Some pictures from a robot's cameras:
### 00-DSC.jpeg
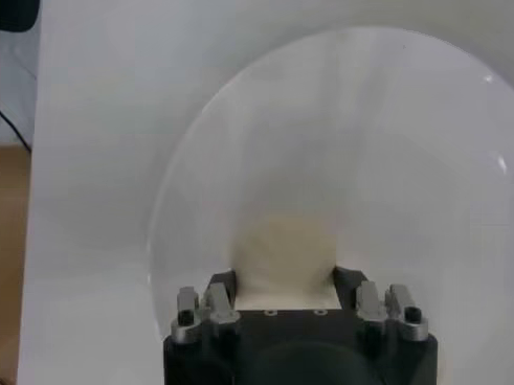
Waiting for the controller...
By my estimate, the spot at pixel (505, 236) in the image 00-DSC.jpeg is 0.262 m from the camera.
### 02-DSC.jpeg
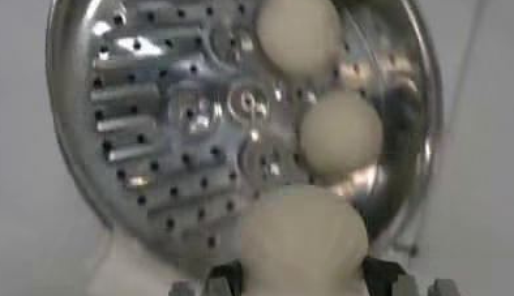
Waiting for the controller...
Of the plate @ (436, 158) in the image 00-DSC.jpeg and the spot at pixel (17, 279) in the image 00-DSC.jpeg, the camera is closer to the plate @ (436, 158) in the image 00-DSC.jpeg.
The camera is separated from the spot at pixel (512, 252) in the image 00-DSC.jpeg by 0.263 m.
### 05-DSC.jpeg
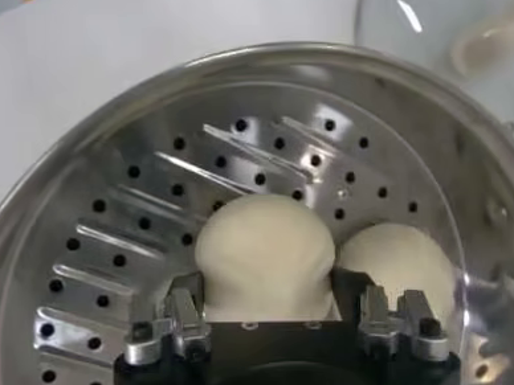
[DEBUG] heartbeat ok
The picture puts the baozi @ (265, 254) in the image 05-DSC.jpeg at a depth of 0.225 m.
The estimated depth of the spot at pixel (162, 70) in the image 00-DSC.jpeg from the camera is 0.238 m.
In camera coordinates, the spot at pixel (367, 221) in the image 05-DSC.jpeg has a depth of 0.273 m.
